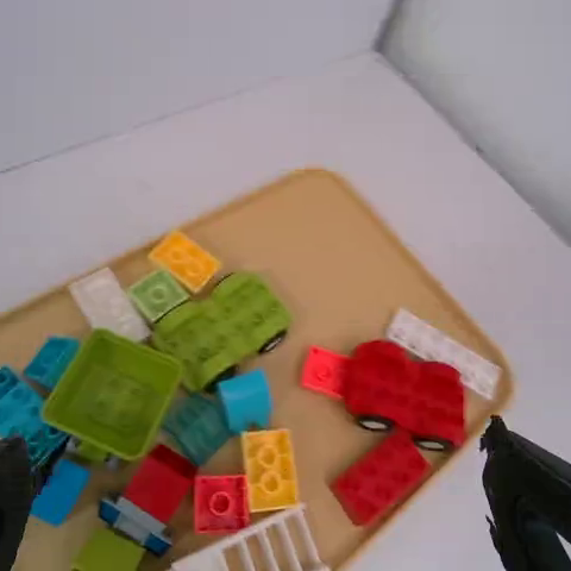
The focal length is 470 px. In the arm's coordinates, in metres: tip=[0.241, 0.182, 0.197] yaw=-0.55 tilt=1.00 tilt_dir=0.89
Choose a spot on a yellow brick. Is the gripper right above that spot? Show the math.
Yellow brick: at (270, 470)
Where the gripper would land: (188, 528)
Gap right in the picture ≈ 0.048 m
Gap up in the picture ≈ 0.033 m
Picture right, in the arm's axes = (cos(yaw), sin(yaw)) = (cos(-0.55), sin(-0.55)) = (0.853, -0.523)
Picture up, in the arm's axes = (-sin(yaw), cos(yaw)) = (0.523, 0.853)
Move = gap right × picture right + gap up × picture up = 0.048 × (0.853, -0.523) + 0.033 × (0.523, 0.853) = (0.058, 0.003) m
Goal = tip + move = (0.241, 0.182) + (0.058, 0.003) = (0.299, 0.185) m
Distance to move = √(0.058² + 0.003²) = 0.058 m
Lined up (within 0.02 m)? 0.058 ≥ 0.02, so no
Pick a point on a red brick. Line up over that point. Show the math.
Red brick: at (220, 503)
Where the gripper would land: (188, 528)
Gap right in the picture ≈ 0.017 m
Gap up in the picture ≈ 0.013 m
Picture right, in the arm's axes = (cos(yaw), sin(yaw)) = (cos(-0.55), sin(-0.55)) = (0.853, -0.523)
Picture up, in the arm's axes = (-sin(yaw), cos(yaw)) = (0.523, 0.853)
Move = gap right × picture right + gap up × picture up = 0.017 × (0.853, -0.523) + 0.013 × (0.523, 0.853) = (0.021, 0.002) m
Goal = tip + move = (0.241, 0.182) + (0.021, 0.002) = (0.262, 0.184) m
Distance to move = √(0.021² + 0.002²) = 0.021 m
Lined up before moving (within 0.02 m)? 0.021 ≥ 0.02, so no
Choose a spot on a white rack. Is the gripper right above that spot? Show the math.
White rack: at (252, 550)
Where the gripper would land: (188, 528)
Gap right in the picture ≈ 0.038 m
Gap up in the picture ≈ -0.012 m
Picture right, in the arm's axes = (cos(yaw), sin(yaw)) = (cos(-0.55), sin(-0.55)) = (0.853, -0.523)
Picture up, in the arm's axes = (-sin(yaw), cos(yaw)) = (0.523, 0.853)
Move = gap right × picture right + gap up × picture up = 0.038 × (0.853, -0.523) + (-0.012) × (0.523, 0.853) = (0.026, -0.030) m
Goal = tip + move = (0.241, 0.182) + (0.026, -0.030) = (0.267, 0.152) m
Distance to move = √(0.026² + (-0.030)²) = 0.040 m
Lined up (within 0.02 m)? 0.040 ≥ 0.02, so no
